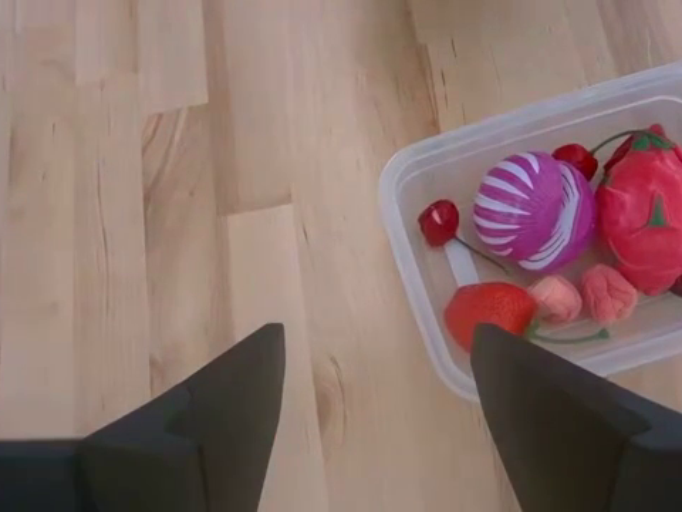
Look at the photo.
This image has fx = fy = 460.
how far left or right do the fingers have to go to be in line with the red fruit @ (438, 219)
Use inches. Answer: right: 1.6
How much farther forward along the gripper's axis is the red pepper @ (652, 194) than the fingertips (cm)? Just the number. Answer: 10.7
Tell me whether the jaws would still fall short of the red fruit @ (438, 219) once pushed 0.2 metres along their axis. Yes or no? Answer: no
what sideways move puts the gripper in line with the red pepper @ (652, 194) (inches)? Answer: right: 5.1
